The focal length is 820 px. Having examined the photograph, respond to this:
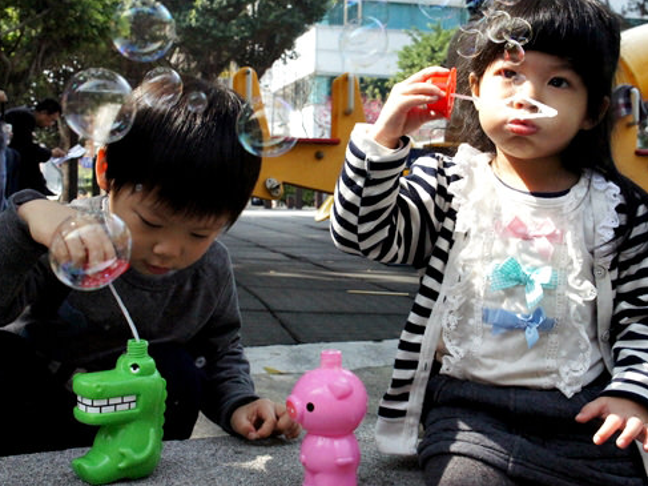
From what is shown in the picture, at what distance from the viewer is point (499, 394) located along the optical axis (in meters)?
1.52

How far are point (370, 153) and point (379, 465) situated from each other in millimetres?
613

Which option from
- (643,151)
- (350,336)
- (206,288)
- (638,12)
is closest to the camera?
(206,288)

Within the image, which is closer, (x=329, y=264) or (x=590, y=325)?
(x=590, y=325)

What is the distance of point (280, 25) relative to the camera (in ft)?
81.9

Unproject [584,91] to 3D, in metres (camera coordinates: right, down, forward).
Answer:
(0.52, -0.30, 1.62)

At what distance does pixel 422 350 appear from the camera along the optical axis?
1.60 m

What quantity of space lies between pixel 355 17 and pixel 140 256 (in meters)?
1.55

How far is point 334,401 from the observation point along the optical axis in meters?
1.43

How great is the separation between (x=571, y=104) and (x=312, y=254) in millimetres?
4700

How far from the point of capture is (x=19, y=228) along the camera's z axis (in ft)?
4.66

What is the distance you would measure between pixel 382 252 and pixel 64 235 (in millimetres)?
607

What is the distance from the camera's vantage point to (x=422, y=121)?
1516mm

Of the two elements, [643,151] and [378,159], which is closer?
[378,159]

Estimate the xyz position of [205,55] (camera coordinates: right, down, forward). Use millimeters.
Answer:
(-3146, -4985, 21739)

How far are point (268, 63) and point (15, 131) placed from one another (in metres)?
18.9

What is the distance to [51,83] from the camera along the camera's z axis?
22886 millimetres

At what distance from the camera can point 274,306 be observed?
3.68m

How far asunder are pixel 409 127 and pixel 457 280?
0.32 meters

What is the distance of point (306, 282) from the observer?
4565 mm

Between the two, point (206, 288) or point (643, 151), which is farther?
point (643, 151)

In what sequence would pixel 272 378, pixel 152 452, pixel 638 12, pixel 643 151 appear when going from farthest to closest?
pixel 638 12, pixel 643 151, pixel 272 378, pixel 152 452

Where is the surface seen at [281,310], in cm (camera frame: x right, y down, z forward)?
(-19, 30, 359)
